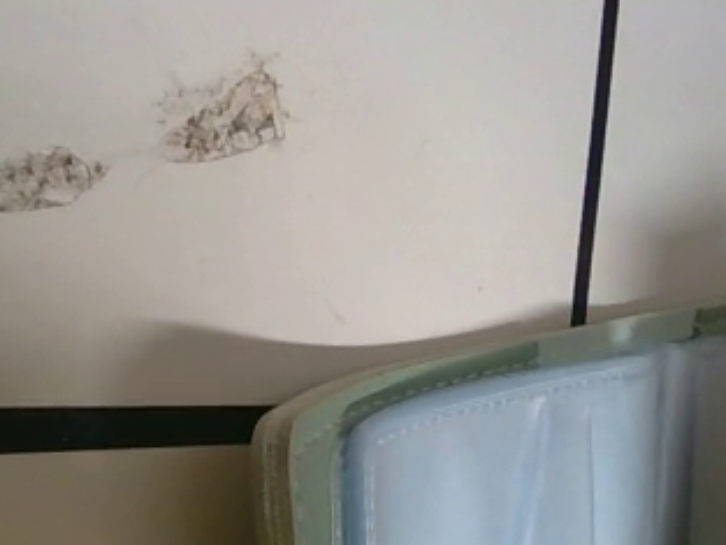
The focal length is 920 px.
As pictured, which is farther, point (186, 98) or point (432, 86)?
point (432, 86)

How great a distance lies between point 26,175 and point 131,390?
2.1cm

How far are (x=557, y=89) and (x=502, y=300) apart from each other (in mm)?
30

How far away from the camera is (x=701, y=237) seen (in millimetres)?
162

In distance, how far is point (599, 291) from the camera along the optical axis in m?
0.14

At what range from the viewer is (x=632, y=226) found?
145mm

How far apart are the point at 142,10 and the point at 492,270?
5.7 centimetres

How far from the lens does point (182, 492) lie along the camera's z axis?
0.09 metres

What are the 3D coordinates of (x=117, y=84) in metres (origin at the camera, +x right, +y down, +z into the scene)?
(-0.022, -0.016, 0.081)

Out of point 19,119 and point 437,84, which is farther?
point 437,84

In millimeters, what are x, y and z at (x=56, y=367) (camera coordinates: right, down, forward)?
(-26, 8, 77)

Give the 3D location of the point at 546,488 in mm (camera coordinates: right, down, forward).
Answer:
(25, 30, 127)

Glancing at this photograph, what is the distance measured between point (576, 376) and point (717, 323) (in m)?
0.05

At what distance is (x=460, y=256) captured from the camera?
0.380 feet

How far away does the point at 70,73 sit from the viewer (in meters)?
0.08

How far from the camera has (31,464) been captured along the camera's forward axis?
0.247 feet

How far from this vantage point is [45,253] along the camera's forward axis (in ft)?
0.25

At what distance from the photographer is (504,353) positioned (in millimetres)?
119

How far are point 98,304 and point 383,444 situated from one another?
0.122ft

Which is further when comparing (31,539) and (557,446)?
(557,446)

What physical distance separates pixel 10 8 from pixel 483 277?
6.6 cm
